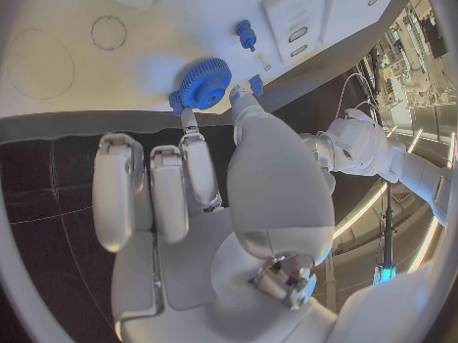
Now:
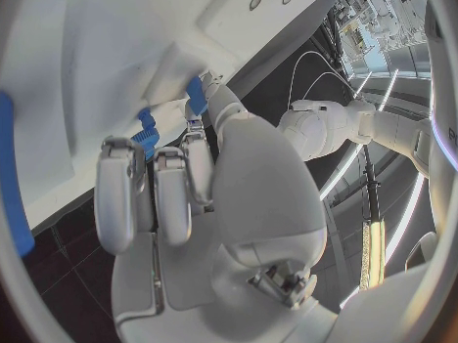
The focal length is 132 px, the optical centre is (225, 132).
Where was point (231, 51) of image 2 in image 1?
[325, 24]
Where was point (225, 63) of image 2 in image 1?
[314, 34]
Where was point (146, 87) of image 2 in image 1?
out of view
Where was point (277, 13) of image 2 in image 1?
[359, 12]
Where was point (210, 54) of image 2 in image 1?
[317, 11]
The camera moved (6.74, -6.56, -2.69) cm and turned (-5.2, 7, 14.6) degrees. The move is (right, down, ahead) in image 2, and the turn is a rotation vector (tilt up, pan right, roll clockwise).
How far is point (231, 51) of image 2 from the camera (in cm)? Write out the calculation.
Same point in image 1: (325, 24)
Lens distortion: too large to triangulate
Depth ≈ 13.8 cm
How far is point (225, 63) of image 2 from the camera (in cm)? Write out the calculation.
Same point in image 1: (314, 34)
Lens distortion: too large to triangulate
Depth ≈ 15.4 cm
